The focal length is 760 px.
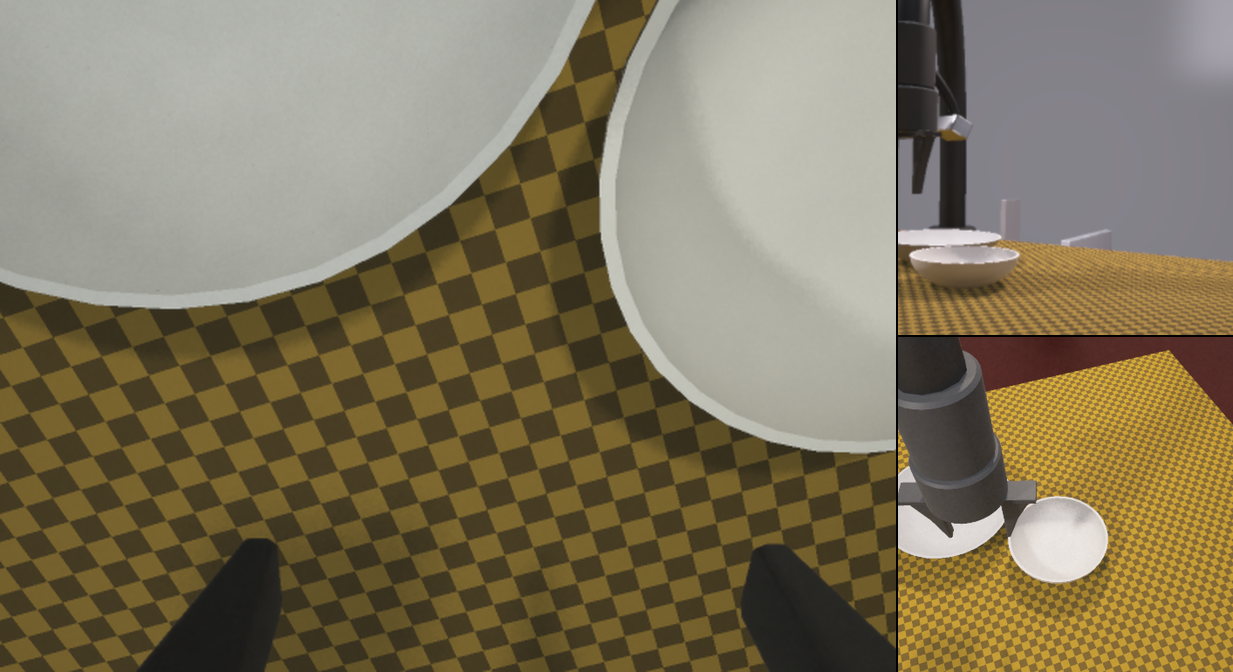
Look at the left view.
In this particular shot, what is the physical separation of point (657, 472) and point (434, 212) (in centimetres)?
11.2

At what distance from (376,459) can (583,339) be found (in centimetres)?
6.6

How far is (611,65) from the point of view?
0.550 ft

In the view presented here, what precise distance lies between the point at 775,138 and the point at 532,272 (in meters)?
0.06

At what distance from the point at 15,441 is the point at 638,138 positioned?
0.18 m

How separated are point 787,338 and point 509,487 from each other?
83 mm

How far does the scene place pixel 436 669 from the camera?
24.7 centimetres

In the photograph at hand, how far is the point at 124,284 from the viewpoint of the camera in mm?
152

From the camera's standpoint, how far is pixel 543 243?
0.18 meters

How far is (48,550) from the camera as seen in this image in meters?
0.22

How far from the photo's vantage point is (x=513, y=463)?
21.3 cm

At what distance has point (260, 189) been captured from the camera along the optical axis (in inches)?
6.30

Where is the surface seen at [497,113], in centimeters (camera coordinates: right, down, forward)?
(0.9, -4.1, 14.0)

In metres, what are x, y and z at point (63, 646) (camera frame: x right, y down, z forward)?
(-0.121, 0.098, 0.239)

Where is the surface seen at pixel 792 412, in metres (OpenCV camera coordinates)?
(0.079, 0.018, 0.175)

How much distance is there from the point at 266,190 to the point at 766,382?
122 millimetres

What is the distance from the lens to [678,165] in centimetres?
17.0

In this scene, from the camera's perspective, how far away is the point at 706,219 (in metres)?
0.18

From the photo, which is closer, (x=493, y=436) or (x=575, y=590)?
(x=493, y=436)
